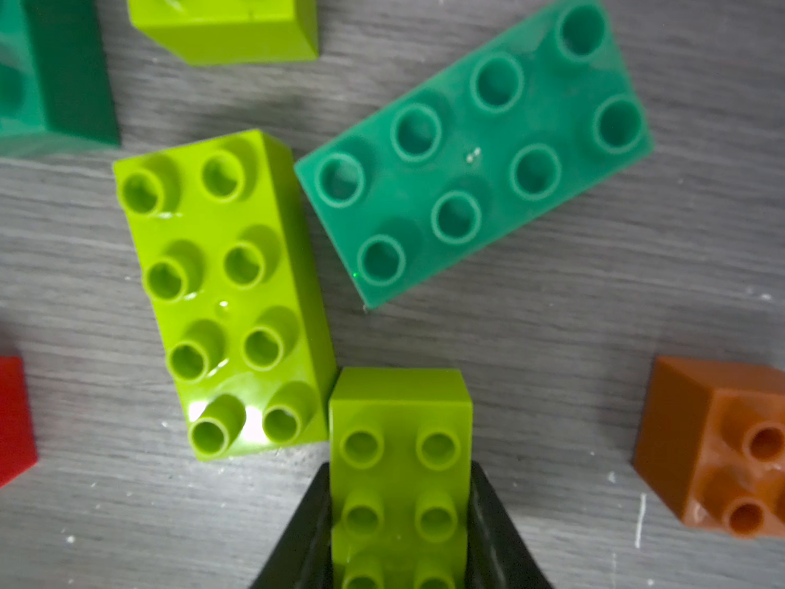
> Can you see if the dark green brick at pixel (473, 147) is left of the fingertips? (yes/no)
no
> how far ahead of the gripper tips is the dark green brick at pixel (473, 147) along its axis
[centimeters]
~0.9 centimetres
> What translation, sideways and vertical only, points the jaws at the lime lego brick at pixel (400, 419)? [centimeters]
0.1 centimetres to the left, 2.8 centimetres up
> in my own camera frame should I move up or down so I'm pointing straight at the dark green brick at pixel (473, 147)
up
